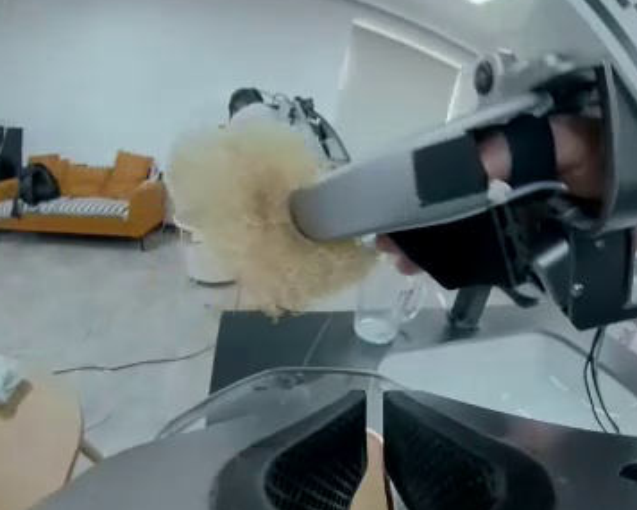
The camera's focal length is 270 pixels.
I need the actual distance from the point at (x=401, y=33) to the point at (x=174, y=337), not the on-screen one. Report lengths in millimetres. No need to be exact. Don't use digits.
Three thousand five hundred sixty-eight millimetres.

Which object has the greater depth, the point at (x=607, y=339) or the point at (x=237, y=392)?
The point at (x=607, y=339).

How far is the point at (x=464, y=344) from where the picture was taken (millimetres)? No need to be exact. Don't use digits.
Three hundred seventy-four millimetres.

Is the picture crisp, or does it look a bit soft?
It looks a bit soft, with the background details somewhat blurry.

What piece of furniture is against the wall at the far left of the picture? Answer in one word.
Sofa

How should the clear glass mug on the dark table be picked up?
Gently, by its handle.

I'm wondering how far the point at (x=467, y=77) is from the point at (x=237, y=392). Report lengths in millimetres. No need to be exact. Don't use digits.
Four thousand twenty-one millimetres.

